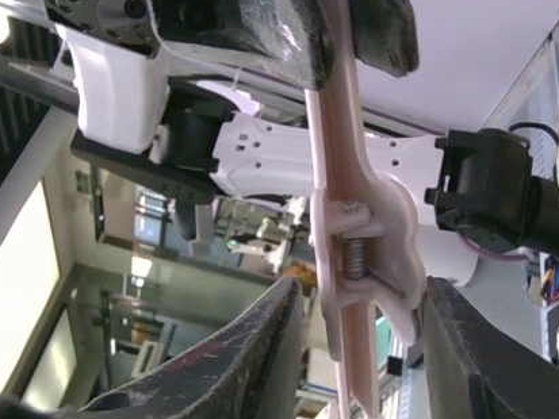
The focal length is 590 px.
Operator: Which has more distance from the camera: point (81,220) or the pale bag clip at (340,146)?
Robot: Point (81,220)
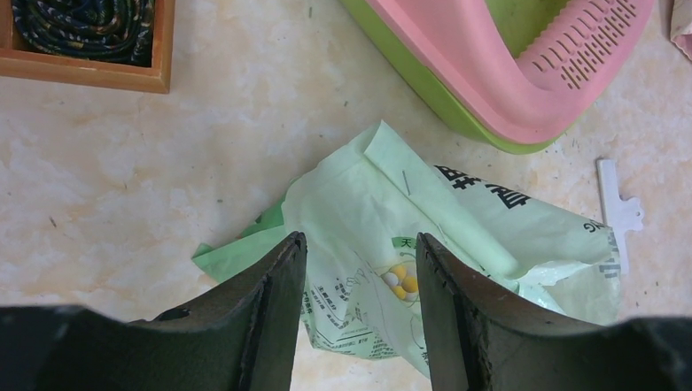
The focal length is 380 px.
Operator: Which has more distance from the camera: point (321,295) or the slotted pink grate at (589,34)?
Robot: The slotted pink grate at (589,34)
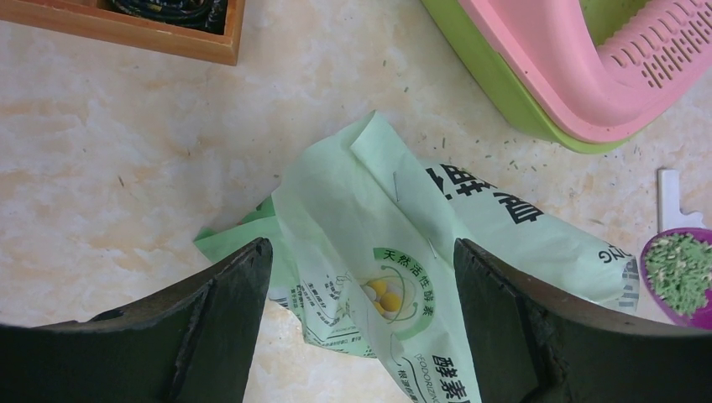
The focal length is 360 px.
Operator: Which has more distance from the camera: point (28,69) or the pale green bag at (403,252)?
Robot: Point (28,69)
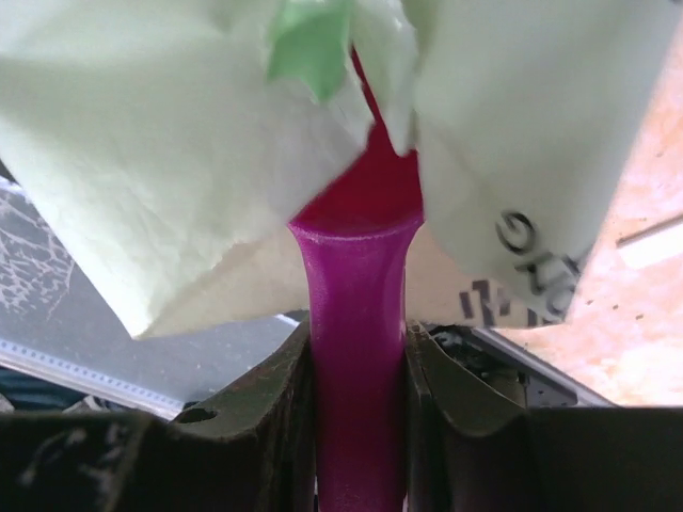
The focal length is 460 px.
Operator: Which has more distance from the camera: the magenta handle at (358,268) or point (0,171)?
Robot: Point (0,171)
